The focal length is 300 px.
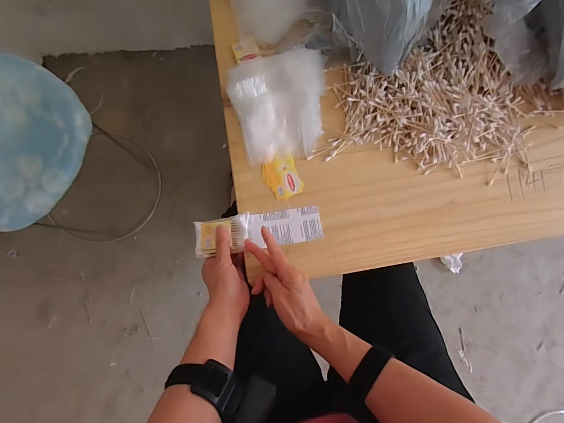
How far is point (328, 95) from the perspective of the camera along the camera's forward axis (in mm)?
492

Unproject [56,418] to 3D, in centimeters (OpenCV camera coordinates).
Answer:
(-60.6, 55.6, 80.4)

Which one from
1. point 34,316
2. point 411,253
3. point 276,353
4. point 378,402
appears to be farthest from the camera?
point 34,316

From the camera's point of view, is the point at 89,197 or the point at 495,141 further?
the point at 89,197

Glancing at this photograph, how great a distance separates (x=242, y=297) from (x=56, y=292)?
73.0 cm

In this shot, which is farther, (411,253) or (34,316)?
(34,316)

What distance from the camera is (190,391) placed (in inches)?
11.70

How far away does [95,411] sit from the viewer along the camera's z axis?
81.7 centimetres

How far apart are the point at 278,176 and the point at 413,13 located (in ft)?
0.887

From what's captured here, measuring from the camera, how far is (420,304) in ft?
1.609

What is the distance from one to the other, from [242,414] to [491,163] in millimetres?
530

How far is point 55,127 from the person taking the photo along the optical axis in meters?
0.518

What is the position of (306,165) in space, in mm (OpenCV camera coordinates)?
(39, -73, 477)

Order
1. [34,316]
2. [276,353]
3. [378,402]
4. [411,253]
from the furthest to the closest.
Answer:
1. [34,316]
2. [411,253]
3. [276,353]
4. [378,402]

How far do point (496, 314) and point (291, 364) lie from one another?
2.918ft

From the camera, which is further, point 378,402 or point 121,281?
point 121,281

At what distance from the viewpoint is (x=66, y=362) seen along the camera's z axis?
82.4cm

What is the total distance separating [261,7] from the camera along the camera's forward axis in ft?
1.521

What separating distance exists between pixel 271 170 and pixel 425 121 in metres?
0.254

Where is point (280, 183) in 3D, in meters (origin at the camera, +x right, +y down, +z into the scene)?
(-0.002, -0.044, 0.469)

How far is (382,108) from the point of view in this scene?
0.478 meters

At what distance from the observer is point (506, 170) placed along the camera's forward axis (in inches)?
20.05

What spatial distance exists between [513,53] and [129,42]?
0.964m
